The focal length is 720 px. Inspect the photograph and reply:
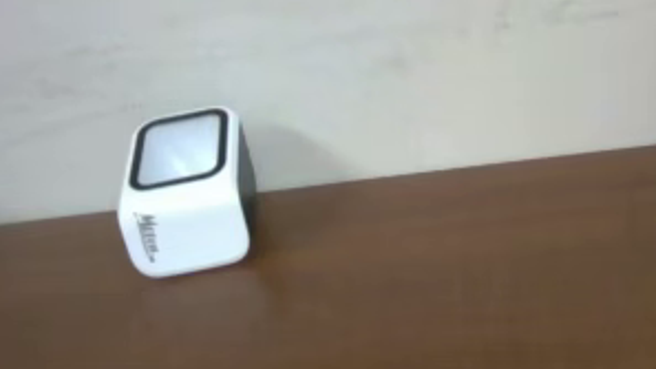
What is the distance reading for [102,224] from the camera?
2.279 feet

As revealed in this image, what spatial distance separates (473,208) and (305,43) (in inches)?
7.84

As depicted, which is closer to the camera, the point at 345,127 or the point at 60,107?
the point at 345,127

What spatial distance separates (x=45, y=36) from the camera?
665mm

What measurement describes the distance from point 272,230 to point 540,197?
21.9cm

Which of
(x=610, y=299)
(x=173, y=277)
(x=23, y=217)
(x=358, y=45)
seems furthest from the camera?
(x=23, y=217)

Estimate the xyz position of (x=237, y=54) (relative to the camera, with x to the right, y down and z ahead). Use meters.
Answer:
(-0.073, -0.109, 0.635)

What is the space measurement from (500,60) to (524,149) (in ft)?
0.264

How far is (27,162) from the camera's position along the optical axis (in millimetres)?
720

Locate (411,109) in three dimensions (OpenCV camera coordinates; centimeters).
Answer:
(7.4, -6.4, 62.1)

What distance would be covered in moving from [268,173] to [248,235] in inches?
5.13

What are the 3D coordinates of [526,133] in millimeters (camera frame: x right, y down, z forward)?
(173, -44, 607)

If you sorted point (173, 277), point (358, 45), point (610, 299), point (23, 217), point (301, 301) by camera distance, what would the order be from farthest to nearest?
point (23, 217), point (358, 45), point (173, 277), point (301, 301), point (610, 299)

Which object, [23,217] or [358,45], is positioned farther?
[23,217]

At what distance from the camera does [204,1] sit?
622 millimetres

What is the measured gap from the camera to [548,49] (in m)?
0.577

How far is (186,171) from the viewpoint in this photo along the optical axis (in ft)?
1.861

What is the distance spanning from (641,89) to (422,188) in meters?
0.200

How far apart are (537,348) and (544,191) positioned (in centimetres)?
20.0

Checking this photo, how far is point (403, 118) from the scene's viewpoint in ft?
2.052

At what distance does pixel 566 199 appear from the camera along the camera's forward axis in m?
0.531

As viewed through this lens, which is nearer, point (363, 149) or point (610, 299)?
point (610, 299)

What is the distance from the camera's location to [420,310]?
0.444 metres
